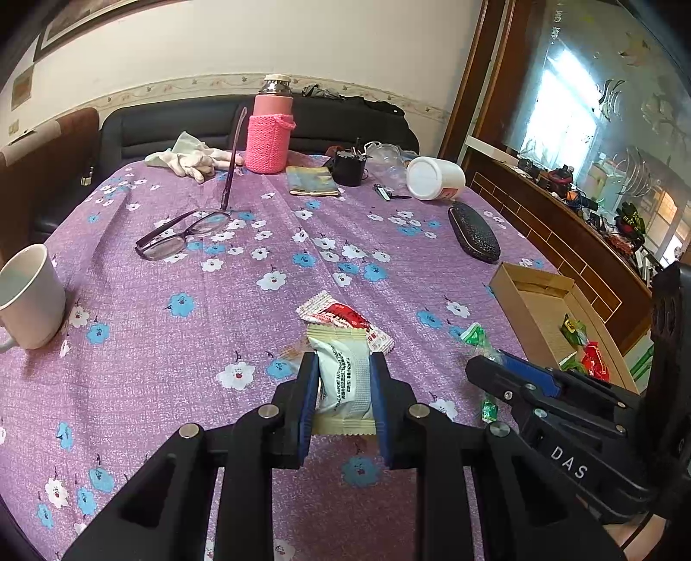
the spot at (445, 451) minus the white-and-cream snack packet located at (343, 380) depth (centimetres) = -5
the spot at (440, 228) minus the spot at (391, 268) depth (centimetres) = 12
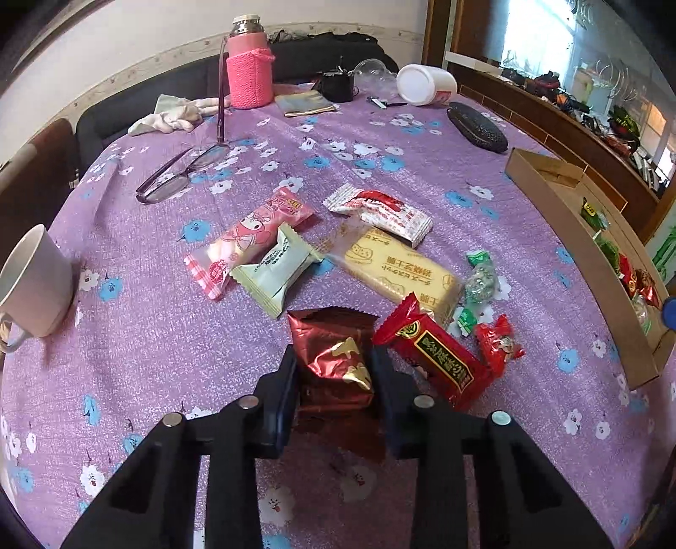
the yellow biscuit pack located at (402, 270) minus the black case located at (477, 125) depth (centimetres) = -13
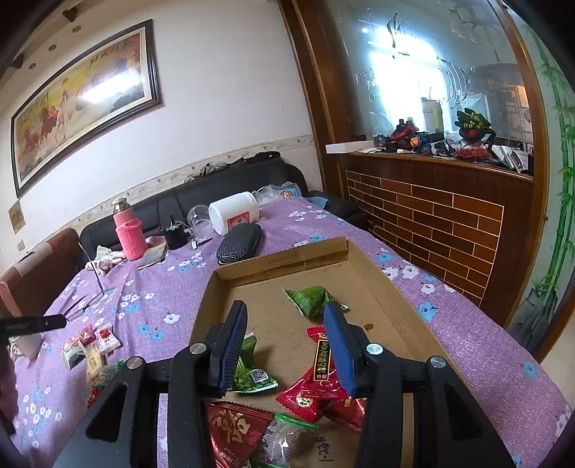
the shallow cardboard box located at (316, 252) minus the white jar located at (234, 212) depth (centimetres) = -19
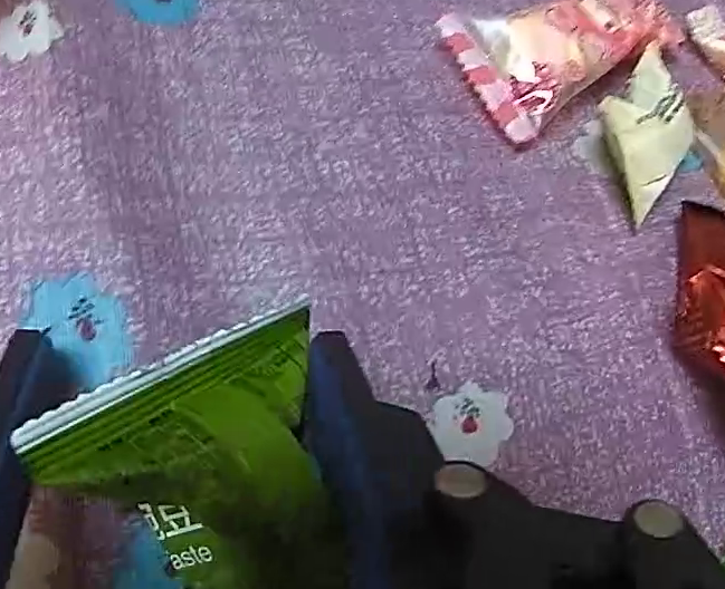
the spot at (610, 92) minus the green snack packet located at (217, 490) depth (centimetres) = 10
